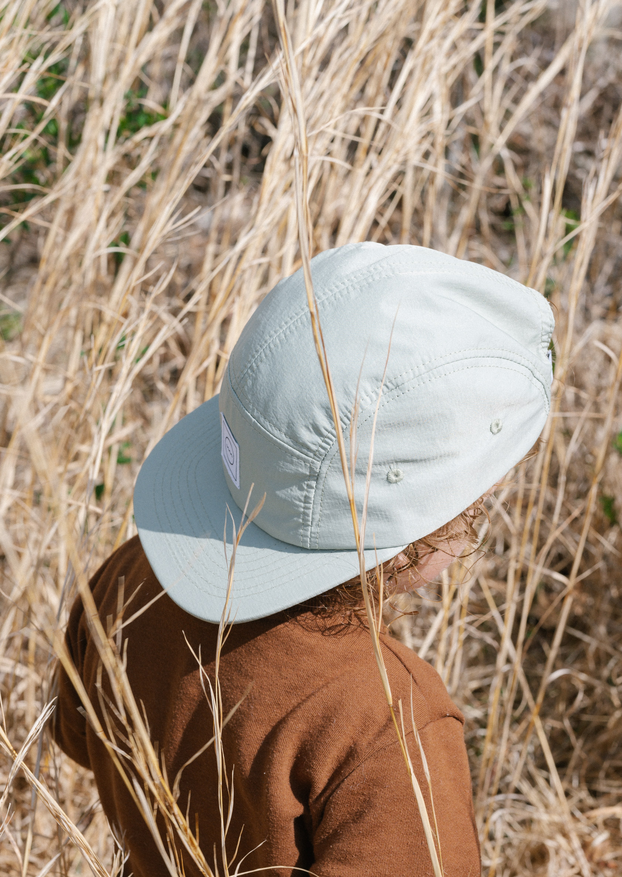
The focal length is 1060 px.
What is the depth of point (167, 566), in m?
0.50
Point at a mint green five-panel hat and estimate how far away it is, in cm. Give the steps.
Pixel: (292, 425)
Endpoints: (155, 573), (527, 288)
Size in the image = √((527 − 155)² + (573 − 288)²) = 469 px
Real size ≈ 20.9 cm
Depth = focal length × real size / size in the image = 1060 × 20.9 / 469 = 47.2 cm
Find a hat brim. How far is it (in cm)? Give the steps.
Pixel: (200, 530)
Endpoints: (145, 465), (300, 602)
Size in the image = √((300 − 145)² + (602 − 465)²) = 207 px
Real size ≈ 9.9 cm
Depth = focal length × real size / size in the image = 1060 × 9.9 / 207 = 50.7 cm
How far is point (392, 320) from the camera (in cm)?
45.2
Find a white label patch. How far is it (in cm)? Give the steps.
Pixel: (230, 452)
Endpoints: (221, 412), (239, 489)
Size in the image = √((239 − 221)² + (489 − 412)²) = 79 px
Real size ≈ 3.8 cm
Depth = focal length × real size / size in the image = 1060 × 3.8 / 79 = 51.0 cm
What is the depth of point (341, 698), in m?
0.47
